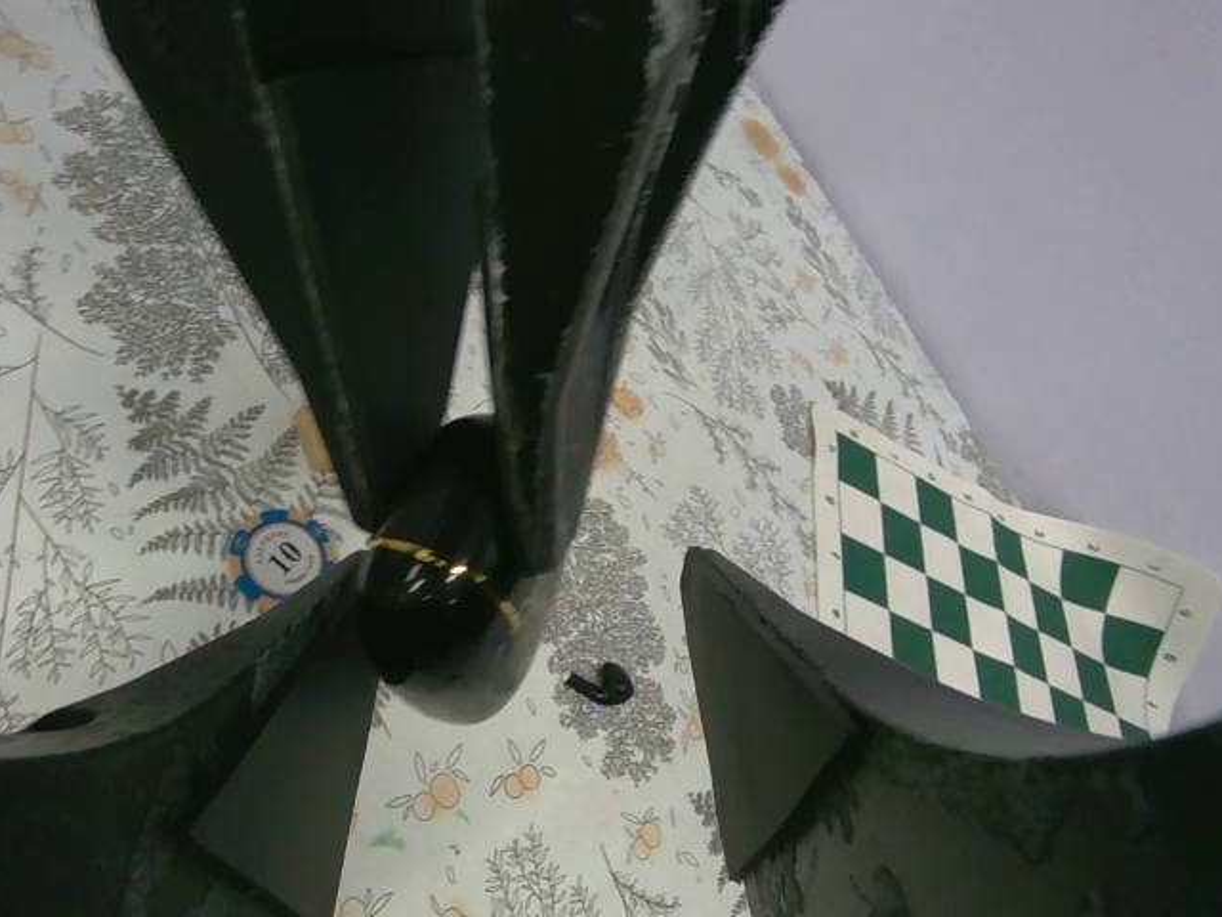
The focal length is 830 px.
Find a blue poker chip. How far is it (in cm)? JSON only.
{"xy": [277, 553], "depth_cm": 30.9}
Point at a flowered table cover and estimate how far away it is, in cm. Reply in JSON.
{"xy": [8, 386], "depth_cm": 28.7}
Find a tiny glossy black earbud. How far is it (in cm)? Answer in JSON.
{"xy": [610, 692], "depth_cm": 35.3}
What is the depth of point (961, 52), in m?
0.564
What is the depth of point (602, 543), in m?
0.394
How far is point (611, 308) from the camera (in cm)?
11.3
